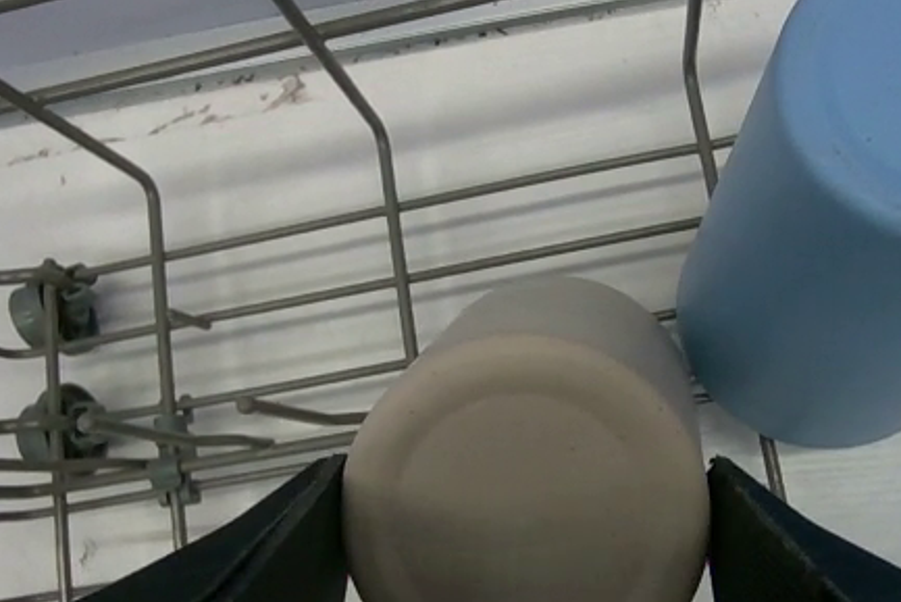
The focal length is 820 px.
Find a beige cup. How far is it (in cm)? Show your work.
Position in the image: (527, 505)
Opposite edges: (344, 517), (700, 466)
Size in pixels = sqrt((700 - 344)^2 + (517 - 466)^2) = 360 px
Physical size ≈ 5.8 cm
Depth = focal length * physical size / size in pixels = 820 * 5.8 / 360 = 13.2 cm
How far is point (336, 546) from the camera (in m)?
0.133
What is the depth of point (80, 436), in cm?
29.5
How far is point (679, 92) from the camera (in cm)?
30.9
